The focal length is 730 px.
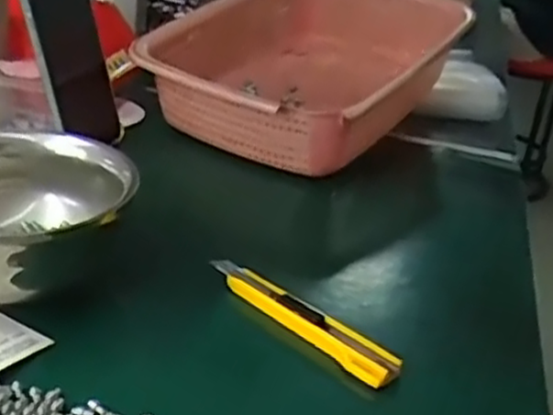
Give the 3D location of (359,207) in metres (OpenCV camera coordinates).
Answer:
(0.065, 0.001, 0.575)

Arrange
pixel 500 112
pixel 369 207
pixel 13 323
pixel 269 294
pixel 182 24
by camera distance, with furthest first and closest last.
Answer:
pixel 182 24
pixel 500 112
pixel 369 207
pixel 269 294
pixel 13 323

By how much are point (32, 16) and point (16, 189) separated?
139 mm

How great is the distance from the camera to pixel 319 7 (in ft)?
2.482

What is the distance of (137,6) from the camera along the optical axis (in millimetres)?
830

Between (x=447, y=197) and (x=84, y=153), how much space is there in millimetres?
292

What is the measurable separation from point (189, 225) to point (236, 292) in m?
0.205

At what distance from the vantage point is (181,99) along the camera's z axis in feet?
1.904

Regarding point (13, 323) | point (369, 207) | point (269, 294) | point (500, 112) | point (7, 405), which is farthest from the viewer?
point (500, 112)

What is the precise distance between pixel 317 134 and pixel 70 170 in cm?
19.1

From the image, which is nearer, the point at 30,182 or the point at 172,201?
the point at 30,182

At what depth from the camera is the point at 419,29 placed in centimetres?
76.9

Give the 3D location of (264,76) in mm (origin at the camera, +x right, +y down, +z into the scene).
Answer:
(-15, -160, 900)

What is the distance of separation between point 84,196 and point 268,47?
1.558ft

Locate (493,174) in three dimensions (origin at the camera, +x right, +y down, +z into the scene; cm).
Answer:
(18.9, -2.8, 64.4)

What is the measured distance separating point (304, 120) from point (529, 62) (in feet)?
6.837

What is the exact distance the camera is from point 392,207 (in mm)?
572

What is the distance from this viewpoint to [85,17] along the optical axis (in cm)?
54.8

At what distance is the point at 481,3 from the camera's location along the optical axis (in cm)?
196.2

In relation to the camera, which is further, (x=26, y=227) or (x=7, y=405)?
(x=26, y=227)

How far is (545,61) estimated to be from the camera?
7.678ft

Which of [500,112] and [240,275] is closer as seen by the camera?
[240,275]

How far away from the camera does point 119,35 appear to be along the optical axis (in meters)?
0.688
